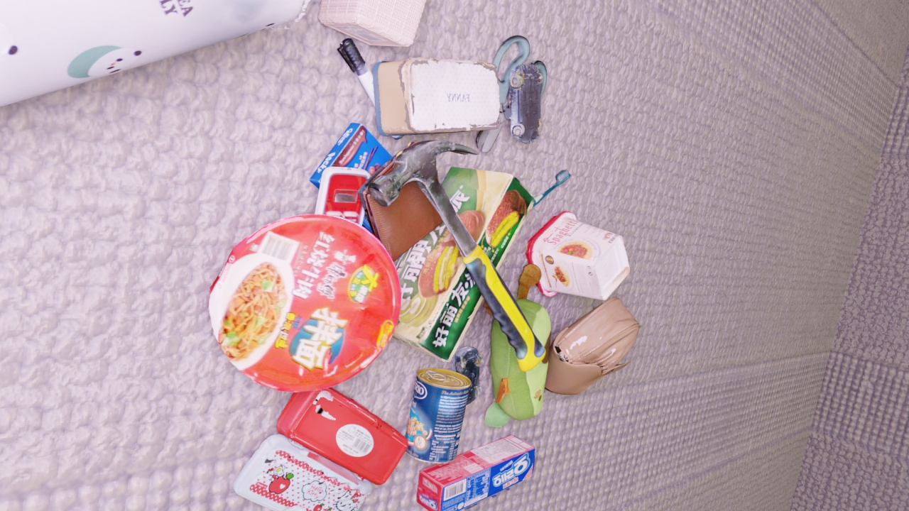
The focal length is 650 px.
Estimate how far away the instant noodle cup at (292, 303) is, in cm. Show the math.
Edge pixels: (209, 302), (401, 302)
Real span across the line of sight ≈ 20.3 cm
Span in pixels = 401 - 209 = 192 px
Depth = focal length * real span / span in pixels = 650 * 20.3 / 192 = 68.7 cm
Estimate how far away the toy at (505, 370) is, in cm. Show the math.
Edge pixels: (527, 264), (516, 420)
Real span across the line of sight ≈ 23.3 cm
Span in pixels = sqrt((527 - 516)^2 + (420 - 264)^2) = 156 px
Depth = focal length * real span / span in pixels = 650 * 23.3 / 156 = 97.1 cm
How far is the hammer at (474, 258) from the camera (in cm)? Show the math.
Edge pixels: (377, 172), (543, 359)
Real span across the line of sight ≈ 28.8 cm
Span in pixels = sqrt((543 - 377)^2 + (359 - 172)^2) = 250 px
Depth = focal length * real span / span in pixels = 650 * 28.8 / 250 = 74.9 cm
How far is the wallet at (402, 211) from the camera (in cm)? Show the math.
Edge pixels: (359, 197), (429, 140)
Real span across the line of sight ≈ 10.4 cm
Span in pixels = sqrt((429 - 359)^2 + (197 - 140)^2) = 90 px
Depth = focal length * real span / span in pixels = 650 * 10.4 / 90 = 75.1 cm
